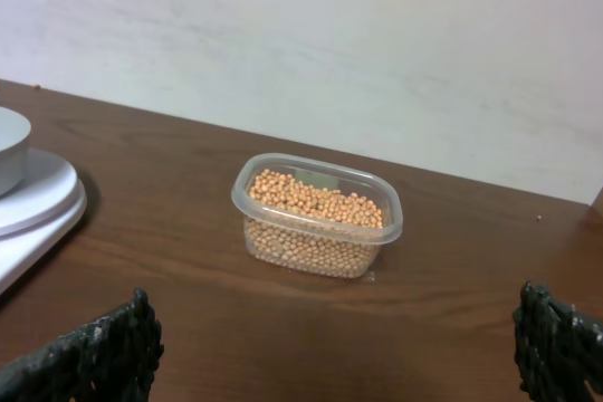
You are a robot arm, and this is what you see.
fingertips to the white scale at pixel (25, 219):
29.6 centimeters
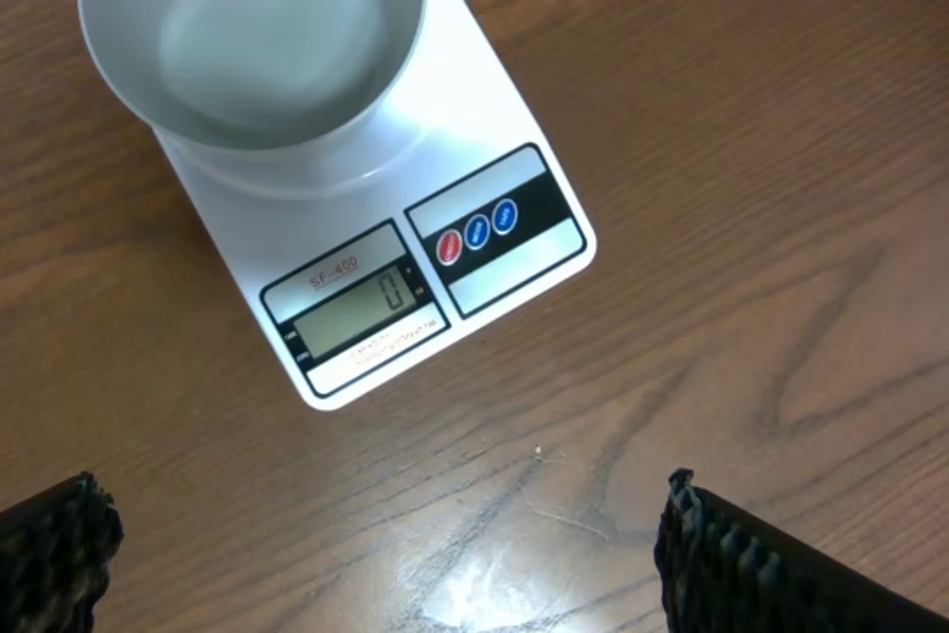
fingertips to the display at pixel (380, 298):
16.2 centimeters
